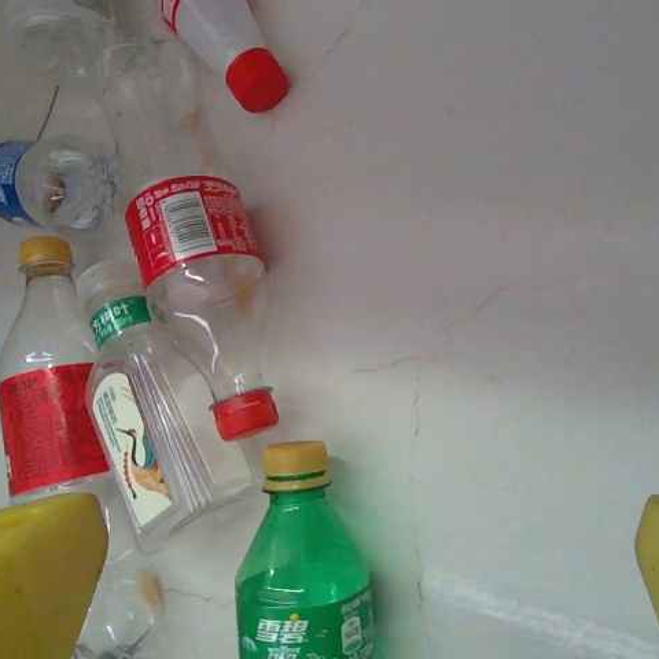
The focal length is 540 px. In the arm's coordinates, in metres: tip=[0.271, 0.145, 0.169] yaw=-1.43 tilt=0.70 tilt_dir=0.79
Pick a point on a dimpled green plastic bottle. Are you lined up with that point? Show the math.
Dimpled green plastic bottle: pixel (304, 593)
Spot straight below the gripper: (534, 433)
Error right in the picture ≈ -0.084 m
Error up in the picture ≈ -0.065 m
Picture right, in the arm's axes = (cos(yaw), sin(yaw)) = (cos(-1.43), sin(-1.43)) = (0.140, -0.990)
Picture up, in the arm's axes = (-sin(yaw), cos(yaw)) = (0.990, 0.140)
Move = error right × picture right + error up × picture up = -0.084 × (0.140, -0.990) + (-0.065) × (0.990, 0.140) = (-0.076, 0.074) m
Goal = tip + move = (0.271, 0.145) + (-0.076, 0.074) = (0.195, 0.219) m
Distance to move = √((-0.076)² + 0.074²) = 0.106 m
Lined up (within 0.02 m)? 0.106 ≥ 0.02, so no
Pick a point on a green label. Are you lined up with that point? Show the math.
Green label: pixel (334, 630)
Spot straight below the gripper: (534, 433)
Error right in the picture ≈ -0.073 m
Error up in the picture ≈ -0.081 m
Picture right, in the arm's axes = (cos(yaw), sin(yaw)) = (cos(-1.43), sin(-1.43)) = (0.140, -0.990)
Picture up, in the arm's axes = (-sin(yaw), cos(yaw)) = (0.990, 0.140)
Move = error right × picture right + error up × picture up = -0.073 × (0.140, -0.990) + (-0.081) × (0.990, 0.140) = (-0.090, 0.061) m
Goal = tip + move = (0.271, 0.145) + (-0.090, 0.061) = (0.181, 0.206) m
Distance to move = √((-0.090)² + 0.061²) = 0.109 m
Lined up (within 0.02 m)? 0.109 ≥ 0.02, so no
